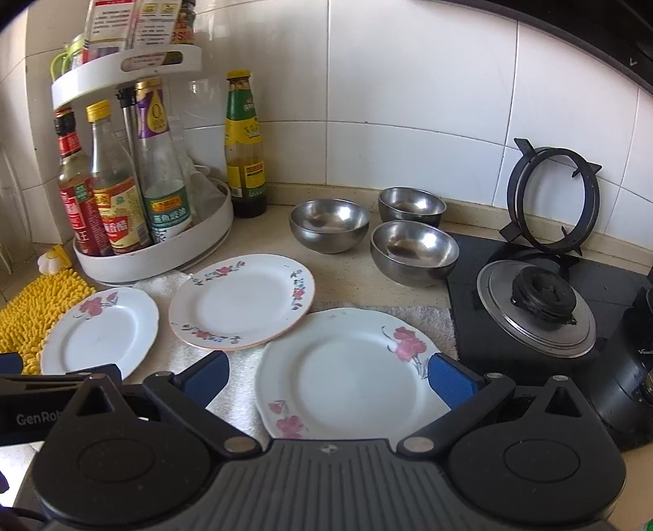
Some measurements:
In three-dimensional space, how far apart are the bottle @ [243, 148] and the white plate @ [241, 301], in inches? 10.7 in
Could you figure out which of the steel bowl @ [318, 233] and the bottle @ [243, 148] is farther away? The bottle
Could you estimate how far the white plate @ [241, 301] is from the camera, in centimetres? 35.0 cm
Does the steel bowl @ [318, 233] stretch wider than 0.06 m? Yes
